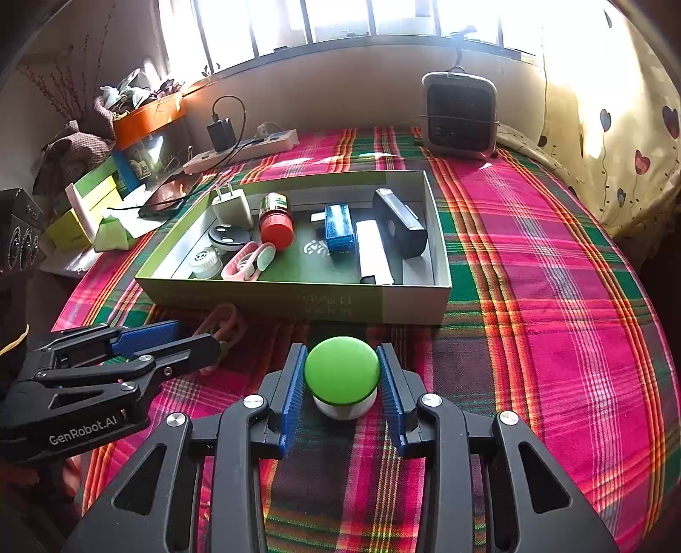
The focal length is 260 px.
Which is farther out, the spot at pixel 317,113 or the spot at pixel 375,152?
The spot at pixel 317,113.

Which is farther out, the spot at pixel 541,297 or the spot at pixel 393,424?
The spot at pixel 541,297.

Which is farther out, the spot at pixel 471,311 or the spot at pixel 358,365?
The spot at pixel 471,311.

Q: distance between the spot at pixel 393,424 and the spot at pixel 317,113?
24 in.

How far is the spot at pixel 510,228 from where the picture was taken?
8 in.

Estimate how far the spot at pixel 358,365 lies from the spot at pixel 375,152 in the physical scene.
14 in.

